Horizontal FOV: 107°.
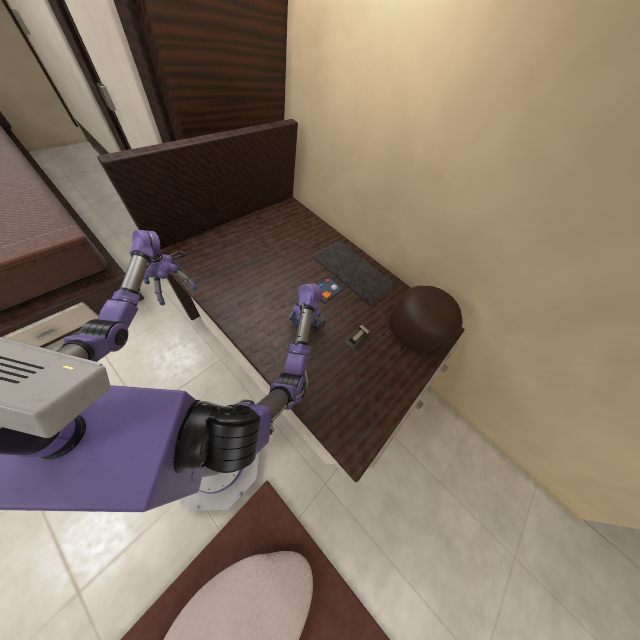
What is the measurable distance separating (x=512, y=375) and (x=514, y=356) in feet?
0.521

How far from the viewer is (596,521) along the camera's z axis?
1.627 m

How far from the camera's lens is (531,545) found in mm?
1608

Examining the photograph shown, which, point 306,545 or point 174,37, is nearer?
point 174,37

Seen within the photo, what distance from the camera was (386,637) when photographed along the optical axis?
126.4 centimetres

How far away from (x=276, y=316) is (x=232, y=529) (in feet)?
4.227

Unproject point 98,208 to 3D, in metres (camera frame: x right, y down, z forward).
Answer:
(-2.399, -1.208, 2.547)

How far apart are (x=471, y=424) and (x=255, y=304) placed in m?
2.004

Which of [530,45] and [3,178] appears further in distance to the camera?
[3,178]

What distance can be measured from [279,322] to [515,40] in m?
1.362

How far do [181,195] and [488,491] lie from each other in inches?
110.59

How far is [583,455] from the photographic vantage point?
1.426 meters

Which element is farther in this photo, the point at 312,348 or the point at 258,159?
the point at 258,159

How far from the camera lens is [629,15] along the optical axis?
0.636 m

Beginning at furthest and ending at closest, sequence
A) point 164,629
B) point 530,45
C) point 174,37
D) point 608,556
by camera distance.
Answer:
point 608,556
point 164,629
point 174,37
point 530,45

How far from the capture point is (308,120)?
147.1 cm

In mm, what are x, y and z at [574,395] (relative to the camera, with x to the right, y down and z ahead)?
(1376, 408, 1271)

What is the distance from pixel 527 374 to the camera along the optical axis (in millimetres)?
1390

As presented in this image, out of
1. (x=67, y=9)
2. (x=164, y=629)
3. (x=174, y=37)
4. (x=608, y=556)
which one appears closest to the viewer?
(x=174, y=37)

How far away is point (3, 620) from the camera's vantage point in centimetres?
110.8

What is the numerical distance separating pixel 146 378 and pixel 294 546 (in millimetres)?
1500

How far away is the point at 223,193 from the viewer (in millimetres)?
1415

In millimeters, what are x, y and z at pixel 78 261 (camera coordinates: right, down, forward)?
(-1680, -407, 1636)
